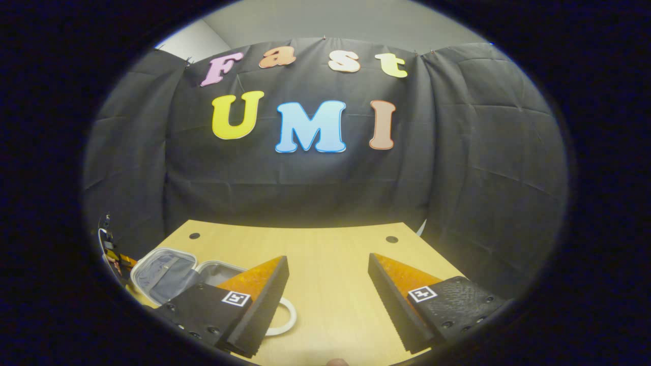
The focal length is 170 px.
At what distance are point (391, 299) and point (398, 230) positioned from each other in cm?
67.8

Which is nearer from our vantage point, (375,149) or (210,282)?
(210,282)

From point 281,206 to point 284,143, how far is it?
13.44 inches

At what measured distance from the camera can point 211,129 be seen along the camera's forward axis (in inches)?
25.25

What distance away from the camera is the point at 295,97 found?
65.2cm

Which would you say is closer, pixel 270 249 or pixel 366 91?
pixel 270 249

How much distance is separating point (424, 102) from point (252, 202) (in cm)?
111.8

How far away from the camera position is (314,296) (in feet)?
1.045

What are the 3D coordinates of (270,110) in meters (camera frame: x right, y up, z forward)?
(-0.265, 0.418, 0.658)

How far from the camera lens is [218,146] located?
2.199 ft

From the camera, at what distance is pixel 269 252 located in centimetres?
48.1

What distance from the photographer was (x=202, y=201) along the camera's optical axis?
722 millimetres

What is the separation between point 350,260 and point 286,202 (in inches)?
17.49

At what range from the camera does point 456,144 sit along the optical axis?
57.9cm

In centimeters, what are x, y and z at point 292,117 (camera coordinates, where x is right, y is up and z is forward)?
(-15.6, 37.0, 67.6)

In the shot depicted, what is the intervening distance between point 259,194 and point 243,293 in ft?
2.397

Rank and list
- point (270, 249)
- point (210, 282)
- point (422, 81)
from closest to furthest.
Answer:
point (210, 282) < point (270, 249) < point (422, 81)

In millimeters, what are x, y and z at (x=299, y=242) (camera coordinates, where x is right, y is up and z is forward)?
(-100, -230, 564)

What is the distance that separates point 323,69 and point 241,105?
1.531ft

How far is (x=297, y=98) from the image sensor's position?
2.147 feet

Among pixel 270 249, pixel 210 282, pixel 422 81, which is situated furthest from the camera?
pixel 422 81

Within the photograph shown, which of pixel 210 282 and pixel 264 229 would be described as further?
pixel 264 229

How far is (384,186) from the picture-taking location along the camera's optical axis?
0.786 metres
